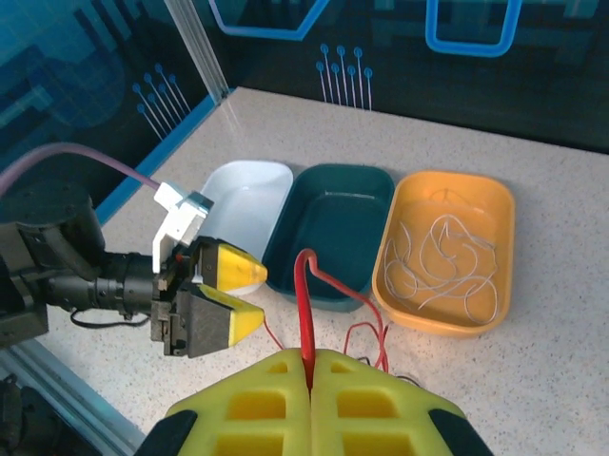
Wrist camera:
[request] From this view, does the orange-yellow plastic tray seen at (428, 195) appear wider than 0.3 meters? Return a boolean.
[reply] False
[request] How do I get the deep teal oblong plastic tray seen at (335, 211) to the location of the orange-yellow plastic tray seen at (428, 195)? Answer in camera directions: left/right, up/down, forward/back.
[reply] Right 0.145 meters, then up 0.023 meters, then back 0.048 meters.
